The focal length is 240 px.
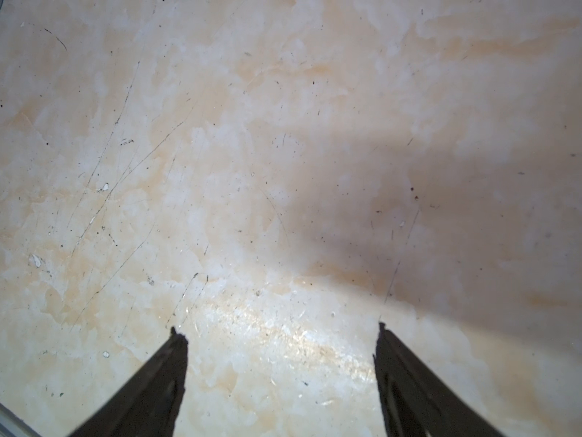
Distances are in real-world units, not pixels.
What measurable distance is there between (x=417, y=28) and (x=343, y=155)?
0.083 meters

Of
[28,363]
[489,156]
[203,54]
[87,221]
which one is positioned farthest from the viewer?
[28,363]

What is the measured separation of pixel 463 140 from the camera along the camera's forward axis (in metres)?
0.144

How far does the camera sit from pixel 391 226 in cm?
15.3

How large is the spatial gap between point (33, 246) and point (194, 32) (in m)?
0.261

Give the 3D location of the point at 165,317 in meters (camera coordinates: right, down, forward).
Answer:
(-0.104, 0.076, 0.199)

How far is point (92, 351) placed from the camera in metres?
0.220

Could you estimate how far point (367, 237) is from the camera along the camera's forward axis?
0.157m

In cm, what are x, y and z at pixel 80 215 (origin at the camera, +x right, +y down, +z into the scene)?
(-20.3, -0.3, 22.7)

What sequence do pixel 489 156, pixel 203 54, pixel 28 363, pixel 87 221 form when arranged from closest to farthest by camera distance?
1. pixel 489 156
2. pixel 203 54
3. pixel 87 221
4. pixel 28 363

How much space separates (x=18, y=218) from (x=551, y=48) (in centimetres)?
45.8

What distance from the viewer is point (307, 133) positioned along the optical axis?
16.8 centimetres

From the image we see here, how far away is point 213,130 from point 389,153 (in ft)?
0.424

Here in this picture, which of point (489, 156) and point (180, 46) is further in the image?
point (180, 46)

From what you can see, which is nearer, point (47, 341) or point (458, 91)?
point (458, 91)

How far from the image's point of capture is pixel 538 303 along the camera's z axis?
0.441 feet

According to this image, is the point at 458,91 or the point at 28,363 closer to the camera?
the point at 458,91

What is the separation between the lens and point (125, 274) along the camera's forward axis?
8.29 inches

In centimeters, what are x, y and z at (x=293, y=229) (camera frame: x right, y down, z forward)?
(0.1, 0.7, 17.0)

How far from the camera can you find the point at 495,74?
0.140m

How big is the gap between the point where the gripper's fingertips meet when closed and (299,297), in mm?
74

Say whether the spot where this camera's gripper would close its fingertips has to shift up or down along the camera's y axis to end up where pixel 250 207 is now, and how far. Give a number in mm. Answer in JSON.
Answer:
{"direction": "up", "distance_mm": 57}

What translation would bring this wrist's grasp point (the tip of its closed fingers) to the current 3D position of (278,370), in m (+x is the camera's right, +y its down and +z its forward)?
(-0.004, 0.051, 0.077)

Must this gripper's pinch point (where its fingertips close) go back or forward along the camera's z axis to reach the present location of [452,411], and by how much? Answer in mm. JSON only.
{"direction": "back", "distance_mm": 33}

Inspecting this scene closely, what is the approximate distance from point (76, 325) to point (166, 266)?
0.396 ft

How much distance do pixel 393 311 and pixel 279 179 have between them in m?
0.107

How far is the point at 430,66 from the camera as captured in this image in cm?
14.9
